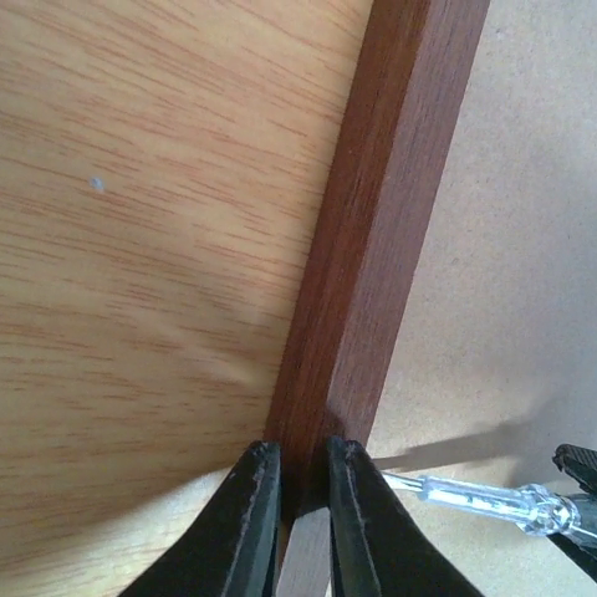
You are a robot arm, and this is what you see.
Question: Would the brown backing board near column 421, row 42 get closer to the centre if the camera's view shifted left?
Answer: no

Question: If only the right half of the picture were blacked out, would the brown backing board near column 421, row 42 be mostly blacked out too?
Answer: yes

